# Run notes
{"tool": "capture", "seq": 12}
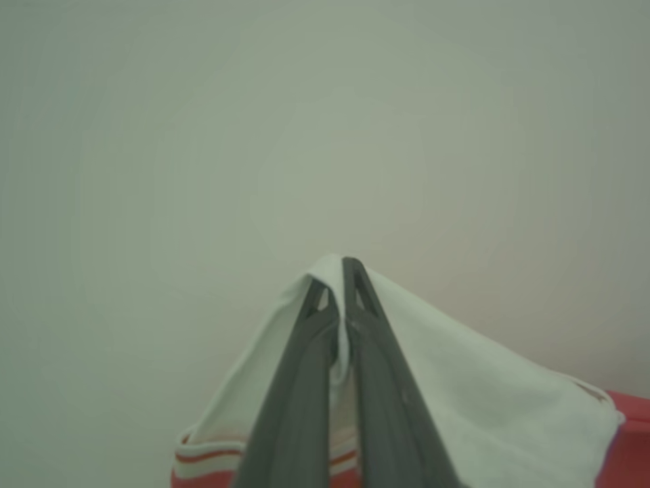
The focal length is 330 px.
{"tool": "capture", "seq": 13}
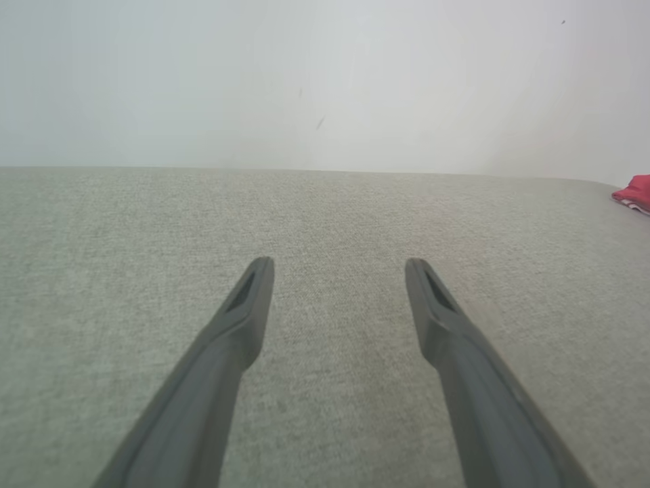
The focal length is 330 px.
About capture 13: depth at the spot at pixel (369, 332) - 134 millimetres
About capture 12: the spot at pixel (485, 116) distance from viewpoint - 308 millimetres
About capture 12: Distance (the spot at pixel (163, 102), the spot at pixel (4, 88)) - 115 millimetres
